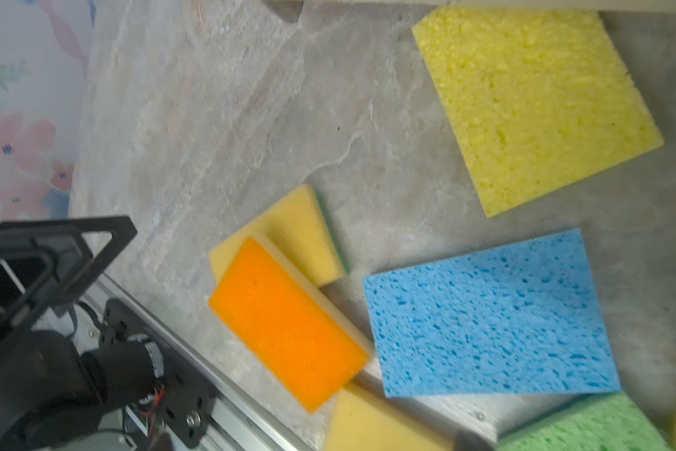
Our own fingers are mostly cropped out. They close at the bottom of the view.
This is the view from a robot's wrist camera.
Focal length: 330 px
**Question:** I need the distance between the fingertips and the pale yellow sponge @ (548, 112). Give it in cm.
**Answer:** 18.9 cm.

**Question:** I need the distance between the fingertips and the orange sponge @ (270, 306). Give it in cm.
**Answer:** 14.6 cm.

